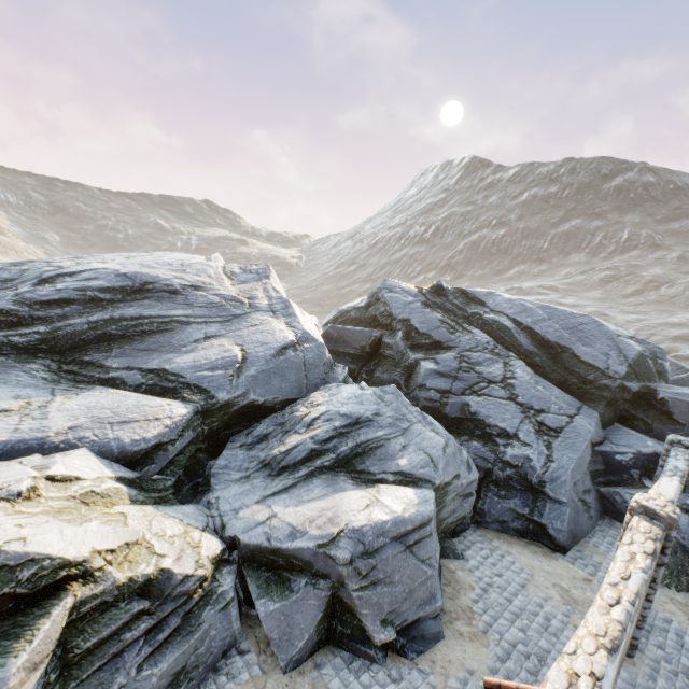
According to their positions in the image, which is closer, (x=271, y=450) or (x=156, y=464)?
(x=156, y=464)

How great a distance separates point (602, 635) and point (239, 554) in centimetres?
606

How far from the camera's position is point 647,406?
13.1 metres

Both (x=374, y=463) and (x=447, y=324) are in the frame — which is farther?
(x=447, y=324)

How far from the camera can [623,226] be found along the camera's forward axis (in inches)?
2719

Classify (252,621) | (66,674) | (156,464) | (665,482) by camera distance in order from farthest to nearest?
(665,482), (156,464), (252,621), (66,674)

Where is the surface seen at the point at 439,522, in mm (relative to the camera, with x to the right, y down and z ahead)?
(2498, 4671, 9031)

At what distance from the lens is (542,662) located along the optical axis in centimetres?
680

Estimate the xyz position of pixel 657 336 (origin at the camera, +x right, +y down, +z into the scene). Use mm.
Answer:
(32171, -831, 35438)

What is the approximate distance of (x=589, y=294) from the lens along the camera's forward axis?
5266cm

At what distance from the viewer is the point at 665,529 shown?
660 centimetres

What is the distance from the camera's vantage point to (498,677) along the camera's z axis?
643 centimetres

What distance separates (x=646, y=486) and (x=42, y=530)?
1617 cm

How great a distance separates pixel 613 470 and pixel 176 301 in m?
17.1

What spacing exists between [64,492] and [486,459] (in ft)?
34.5

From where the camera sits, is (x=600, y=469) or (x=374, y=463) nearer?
(x=374, y=463)

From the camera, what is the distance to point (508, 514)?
34.3 feet

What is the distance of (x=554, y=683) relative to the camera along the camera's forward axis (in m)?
3.62

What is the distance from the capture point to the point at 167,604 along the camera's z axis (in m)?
5.56

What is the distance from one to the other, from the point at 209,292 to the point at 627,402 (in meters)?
16.8

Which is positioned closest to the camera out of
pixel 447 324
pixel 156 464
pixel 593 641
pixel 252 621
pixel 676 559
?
pixel 593 641

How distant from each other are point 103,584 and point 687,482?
1535 cm

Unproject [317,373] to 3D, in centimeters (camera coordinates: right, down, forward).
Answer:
(-99, 103, 1240)
